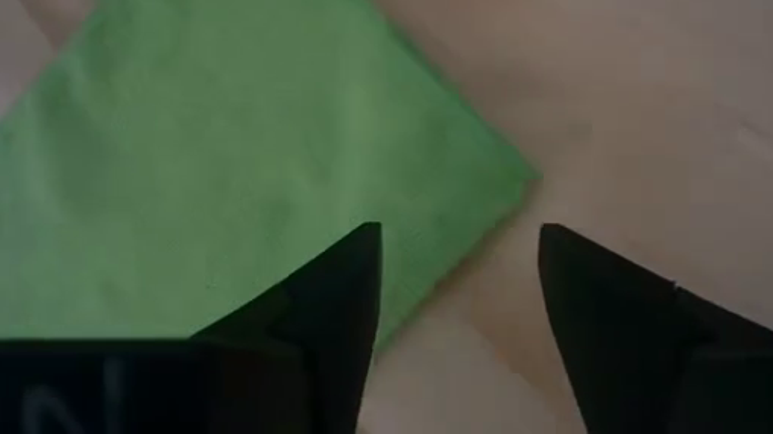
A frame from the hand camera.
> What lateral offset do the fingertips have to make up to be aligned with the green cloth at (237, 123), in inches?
left: 3.4 inches
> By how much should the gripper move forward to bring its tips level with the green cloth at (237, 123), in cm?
9.2 centimeters
